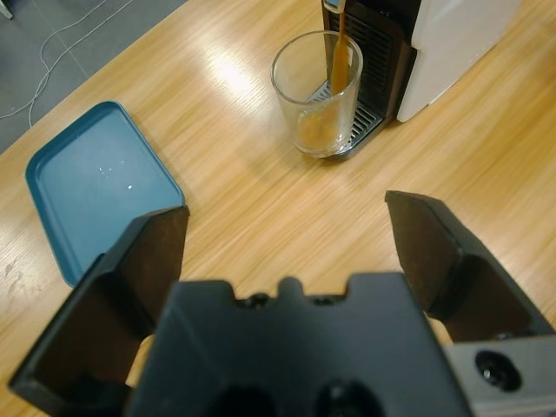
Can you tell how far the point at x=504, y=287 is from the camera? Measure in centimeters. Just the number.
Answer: 6
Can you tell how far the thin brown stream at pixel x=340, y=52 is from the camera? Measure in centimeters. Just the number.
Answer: 21
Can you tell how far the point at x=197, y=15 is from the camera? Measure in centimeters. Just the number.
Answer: 40
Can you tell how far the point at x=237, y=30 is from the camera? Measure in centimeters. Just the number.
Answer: 38
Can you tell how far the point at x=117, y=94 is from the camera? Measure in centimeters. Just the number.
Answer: 38
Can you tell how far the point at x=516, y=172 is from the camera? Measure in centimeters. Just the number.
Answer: 25
